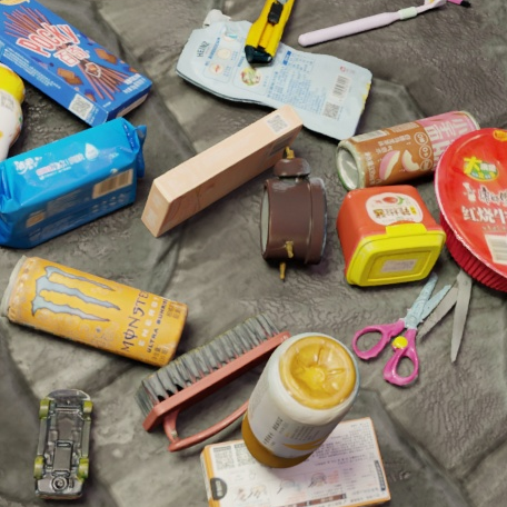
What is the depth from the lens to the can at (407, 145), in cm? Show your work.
Edge pixels: (336, 163), (479, 128)
Real span across the view ≈ 15.0 cm
Span in pixels = √((479 - 336)² + (163 - 128)²) = 147 px
Focal length ≈ 1020 px
Distance = focal length × real span / span in pixels = 1020 × 15.0 / 147 = 104.1 cm
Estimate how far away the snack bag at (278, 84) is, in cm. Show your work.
Edge pixels: (186, 42), (363, 111)
Real span across the view ≈ 19.4 cm
Span in pixels = √((363 - 186)² + (111 - 42)²) = 190 px
Distance = focal length × real span / span in pixels = 1020 × 19.4 / 190 = 104.1 cm
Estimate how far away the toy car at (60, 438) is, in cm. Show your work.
Edge pixels: (67, 389), (59, 500)
Real span across the view ≈ 9.0 cm
Span in pixels = √((67 - 59)² + (500 - 389)²) = 111 px
Distance = focal length × real span / span in pixels = 1020 × 9.0 / 111 = 82.7 cm
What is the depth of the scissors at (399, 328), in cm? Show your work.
Edge pixels: (357, 358), (451, 284)
Real span across the view ≈ 11.5 cm
Span in pixels = √((451 - 357)² + (358 - 284)²) = 120 px
Distance = focal length × real span / span in pixels = 1020 × 11.5 / 120 = 97.8 cm
